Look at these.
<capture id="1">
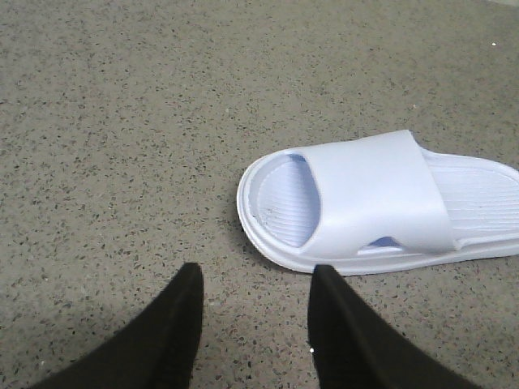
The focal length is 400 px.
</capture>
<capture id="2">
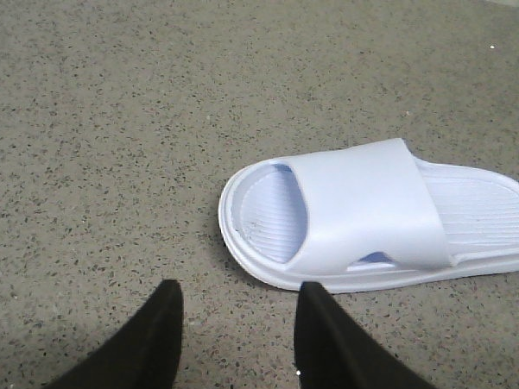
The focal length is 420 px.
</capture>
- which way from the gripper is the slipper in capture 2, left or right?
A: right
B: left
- A
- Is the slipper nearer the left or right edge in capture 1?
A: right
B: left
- A
